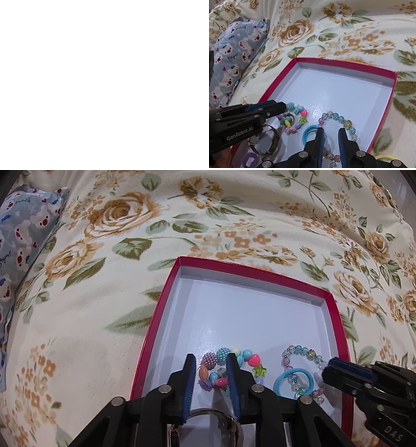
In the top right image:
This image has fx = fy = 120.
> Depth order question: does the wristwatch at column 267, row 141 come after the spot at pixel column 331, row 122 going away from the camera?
Yep.
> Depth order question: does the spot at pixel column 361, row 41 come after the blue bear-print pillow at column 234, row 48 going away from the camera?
Nope.
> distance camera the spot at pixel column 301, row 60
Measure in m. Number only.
0.261
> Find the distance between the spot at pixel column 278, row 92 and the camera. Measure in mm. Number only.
253
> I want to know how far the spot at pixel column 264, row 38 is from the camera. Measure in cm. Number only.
60.8
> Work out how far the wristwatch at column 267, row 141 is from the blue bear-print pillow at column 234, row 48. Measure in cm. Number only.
52.9
